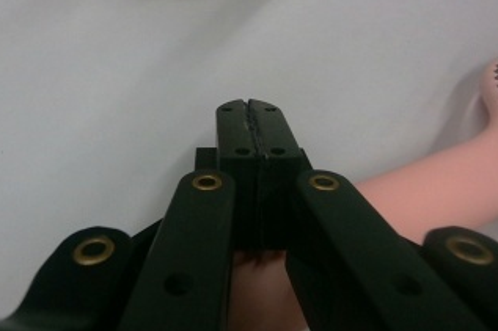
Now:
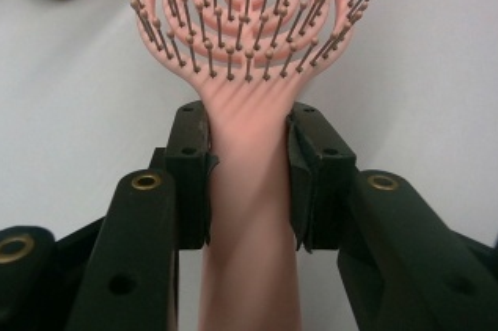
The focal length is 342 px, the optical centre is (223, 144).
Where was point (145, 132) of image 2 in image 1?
hidden
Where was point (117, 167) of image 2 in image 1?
hidden
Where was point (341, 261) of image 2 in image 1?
on the gripper
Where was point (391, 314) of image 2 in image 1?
on the gripper
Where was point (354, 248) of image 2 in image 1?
on the gripper
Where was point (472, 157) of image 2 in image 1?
out of view
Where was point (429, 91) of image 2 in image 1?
out of view
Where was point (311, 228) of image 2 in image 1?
on the gripper
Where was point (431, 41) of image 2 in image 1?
out of view
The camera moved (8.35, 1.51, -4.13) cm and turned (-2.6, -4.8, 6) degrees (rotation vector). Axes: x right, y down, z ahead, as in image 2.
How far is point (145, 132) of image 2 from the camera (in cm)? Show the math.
Same point in image 1: hidden, so can't triangulate
Depth ≈ 15.2 cm
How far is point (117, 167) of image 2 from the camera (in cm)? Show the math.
Same point in image 1: hidden, so can't triangulate
Depth ≈ 14.7 cm
